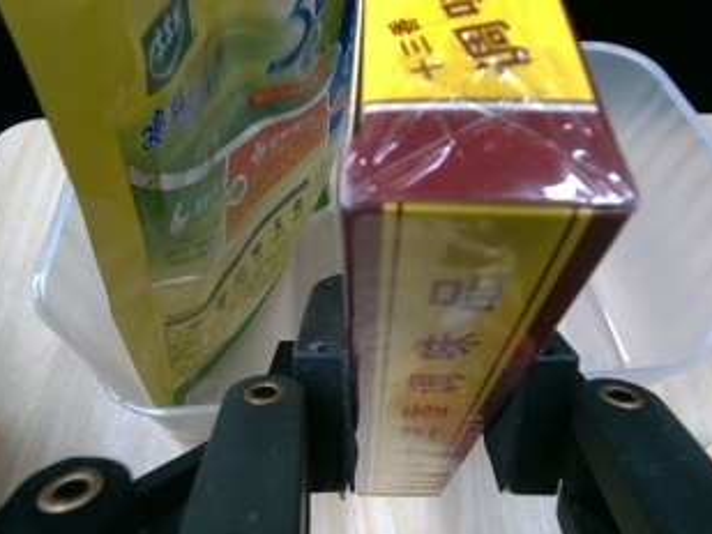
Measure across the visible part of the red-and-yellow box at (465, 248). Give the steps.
True size ≈ 2.4 cm
Opposite edges: (344, 248), (607, 248)
Size in pixels = 607 - 344 = 263 px
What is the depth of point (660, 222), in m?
0.228
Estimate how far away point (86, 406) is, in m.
0.217
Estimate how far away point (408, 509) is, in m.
0.197
